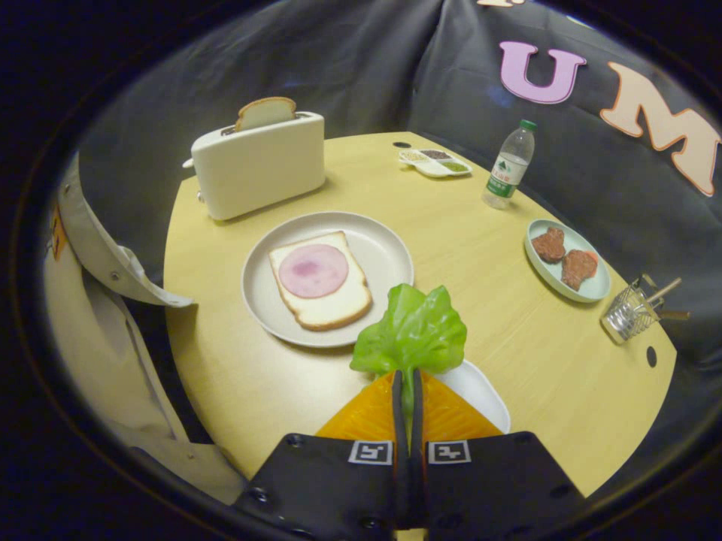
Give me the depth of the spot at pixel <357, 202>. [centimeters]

42.6 cm

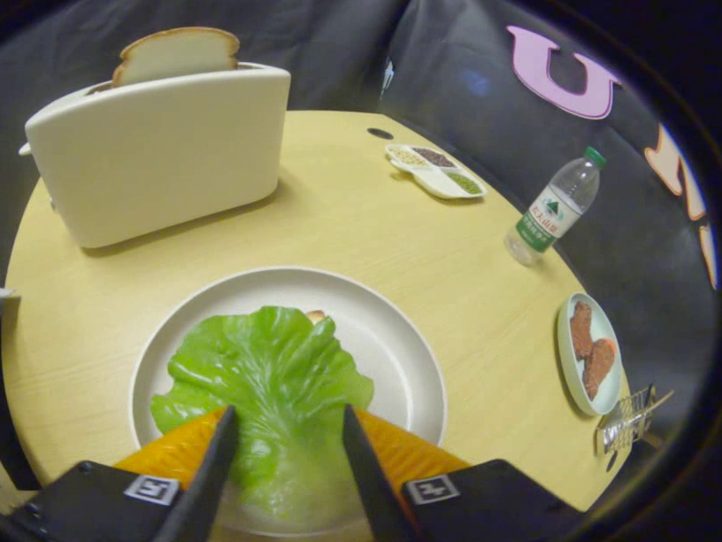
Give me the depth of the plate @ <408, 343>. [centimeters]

20.5 cm

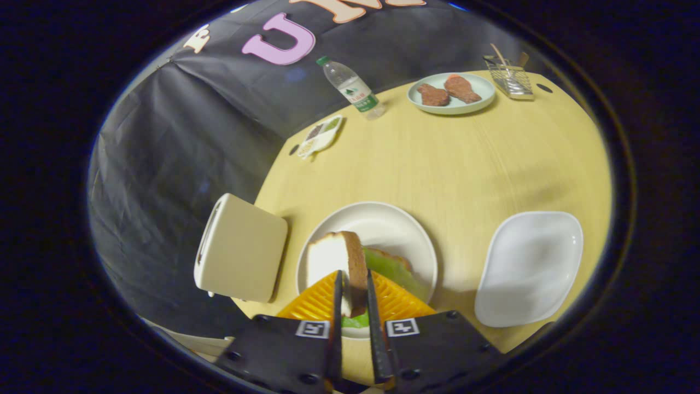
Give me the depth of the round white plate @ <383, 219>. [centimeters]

24.1 cm

